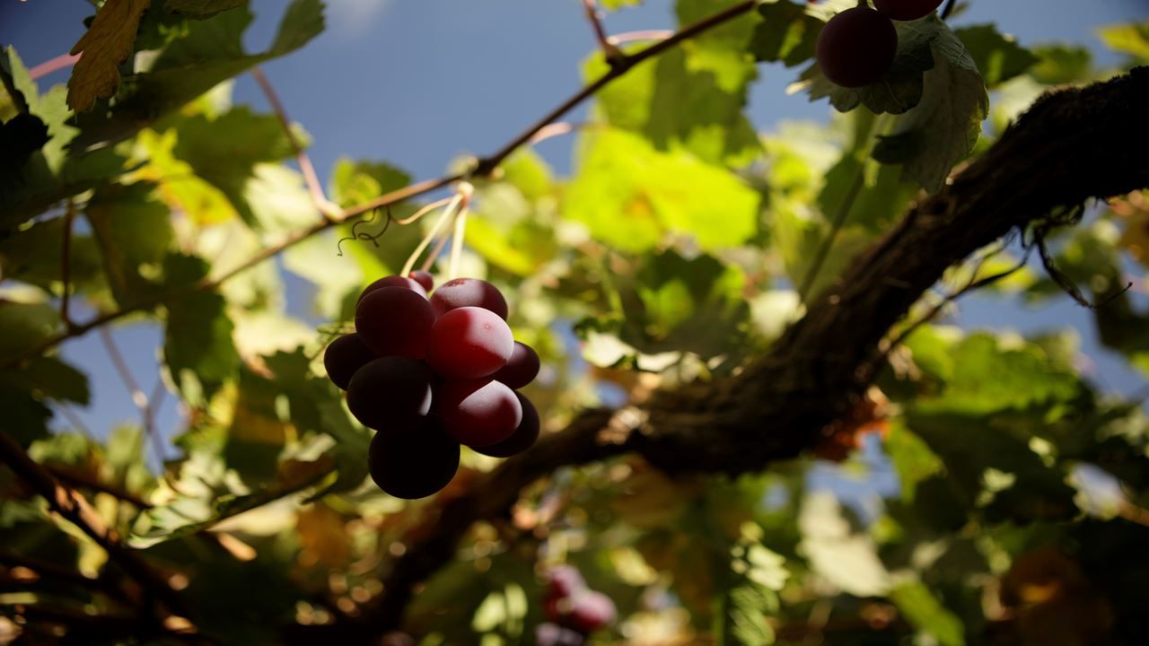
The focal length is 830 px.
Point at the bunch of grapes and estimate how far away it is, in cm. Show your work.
Location: (434, 379)
Opposite edges: (413, 274), (450, 481)
Size in pixels = √((450 − 413)² + (481 − 274)²) = 210 px
Real size ≈ 6.0 cm
Depth = focal length × real size / size in pixels = 830 × 6.0 / 210 = 23.7 cm
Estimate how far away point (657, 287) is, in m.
0.384
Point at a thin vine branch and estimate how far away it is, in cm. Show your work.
Location: (946, 301)
Opposite edges: (866, 368), (1027, 253)
Size in pixels = √((1027 − 866)² + (368 − 253)²) = 198 px
Real size ≈ 7.6 cm
Depth = focal length × real size / size in pixels = 830 × 7.6 / 198 = 31.9 cm
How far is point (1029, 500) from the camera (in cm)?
37.2
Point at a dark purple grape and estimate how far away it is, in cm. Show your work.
Location: (469, 344)
Opposite edges: (426, 353), (513, 335)
Size in pixels = √((513 − 426)² + (353 − 335)²) = 89 px
Real size ≈ 2.5 cm
Depth = focal length × real size / size in pixels = 830 × 2.5 / 89 = 23.3 cm
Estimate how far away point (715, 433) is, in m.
0.350
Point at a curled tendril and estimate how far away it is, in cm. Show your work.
Location: (1051, 265)
Opposite edges: (1047, 219), (1094, 308)
Size in pixels = √((1094 − 1047)² + (308 − 219)²) = 101 px
Real size ≈ 3.5 cm
Depth = focal length × real size / size in pixels = 830 × 3.5 / 101 = 28.8 cm
